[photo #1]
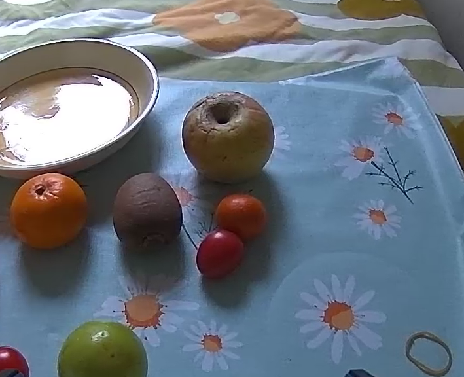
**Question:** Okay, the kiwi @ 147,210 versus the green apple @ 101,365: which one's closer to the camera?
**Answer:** The green apple is closest.

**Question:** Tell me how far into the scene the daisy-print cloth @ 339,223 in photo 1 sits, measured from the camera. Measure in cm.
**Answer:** I'd estimate 38.1 cm.

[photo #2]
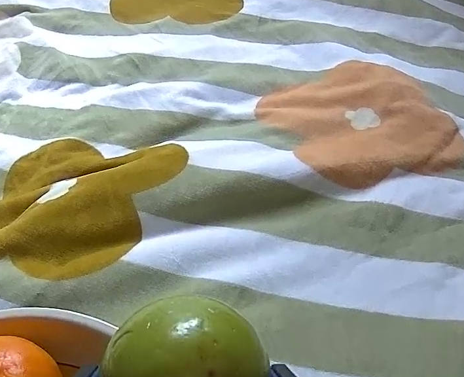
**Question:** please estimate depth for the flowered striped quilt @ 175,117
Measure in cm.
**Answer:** Approximately 66.7 cm.

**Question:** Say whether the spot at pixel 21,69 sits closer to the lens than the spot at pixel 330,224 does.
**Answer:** nope

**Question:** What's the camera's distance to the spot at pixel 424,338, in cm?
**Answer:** It's roughly 43.2 cm from the lens.

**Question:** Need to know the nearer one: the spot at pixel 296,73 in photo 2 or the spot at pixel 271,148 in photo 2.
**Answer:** That would be the spot at pixel 271,148 in photo 2.

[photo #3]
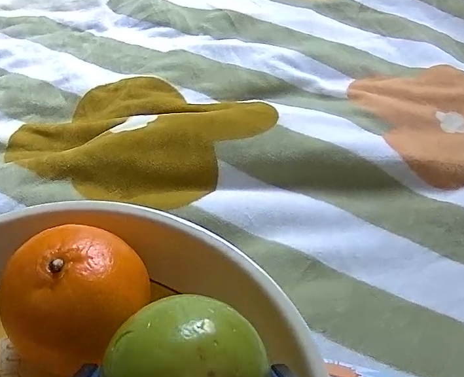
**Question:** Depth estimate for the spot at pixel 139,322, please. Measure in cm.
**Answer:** It's roughly 12.0 cm from the lens.

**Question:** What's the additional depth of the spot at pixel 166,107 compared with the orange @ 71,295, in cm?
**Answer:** The spot at pixel 166,107 sits 42.6 cm further back.

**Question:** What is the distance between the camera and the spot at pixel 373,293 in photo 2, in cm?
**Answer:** 47.7 cm.

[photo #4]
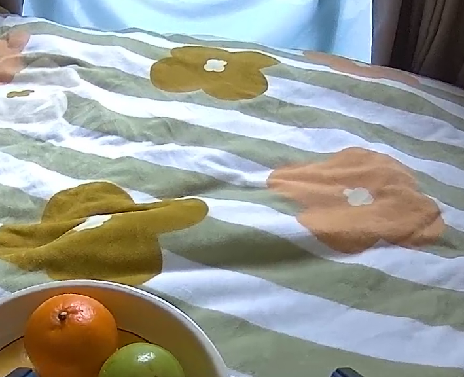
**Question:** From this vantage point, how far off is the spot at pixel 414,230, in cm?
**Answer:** Estimated at 71.1 cm.

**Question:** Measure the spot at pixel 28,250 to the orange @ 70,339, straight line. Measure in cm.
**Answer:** Close to 39.2 cm.

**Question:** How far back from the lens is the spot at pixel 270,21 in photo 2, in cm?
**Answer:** That's 82.5 cm.

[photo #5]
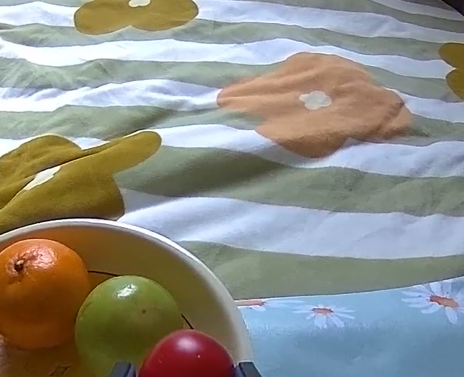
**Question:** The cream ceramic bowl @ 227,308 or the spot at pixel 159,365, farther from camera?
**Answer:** The cream ceramic bowl @ 227,308 is more distant.

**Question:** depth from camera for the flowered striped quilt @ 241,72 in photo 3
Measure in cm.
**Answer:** 64.9 cm, roughly.

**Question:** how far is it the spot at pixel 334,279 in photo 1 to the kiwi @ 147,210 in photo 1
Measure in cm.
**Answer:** approx 14.2 cm

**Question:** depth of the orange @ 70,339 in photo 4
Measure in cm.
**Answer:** That's 26.7 cm.

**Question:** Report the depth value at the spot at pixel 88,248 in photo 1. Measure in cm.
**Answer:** Close to 34.9 cm.

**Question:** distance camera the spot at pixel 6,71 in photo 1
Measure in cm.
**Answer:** Maybe 46.4 cm.

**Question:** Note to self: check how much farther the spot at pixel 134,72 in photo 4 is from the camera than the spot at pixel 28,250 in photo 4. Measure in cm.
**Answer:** Roughly 42.5 cm farther from the camera.

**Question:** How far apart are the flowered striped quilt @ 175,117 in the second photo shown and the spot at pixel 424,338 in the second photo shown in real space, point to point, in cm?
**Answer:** Roughly 42.8 cm in a straight line.

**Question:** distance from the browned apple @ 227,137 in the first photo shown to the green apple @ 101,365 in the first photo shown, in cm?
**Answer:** 18.8 cm or so.

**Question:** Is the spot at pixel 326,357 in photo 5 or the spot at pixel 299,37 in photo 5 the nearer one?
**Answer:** Looks like the spot at pixel 326,357 in photo 5.

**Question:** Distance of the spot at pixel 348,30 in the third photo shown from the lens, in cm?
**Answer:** 74.1 cm or so.

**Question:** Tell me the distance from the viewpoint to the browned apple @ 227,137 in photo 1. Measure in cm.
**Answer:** I'd estimate 36.0 cm.

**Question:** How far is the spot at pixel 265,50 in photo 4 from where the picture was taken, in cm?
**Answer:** The spot at pixel 265,50 in photo 4 sits about 116.6 cm away.

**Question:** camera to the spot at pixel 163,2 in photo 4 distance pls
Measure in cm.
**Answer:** 145.3 cm, roughly.

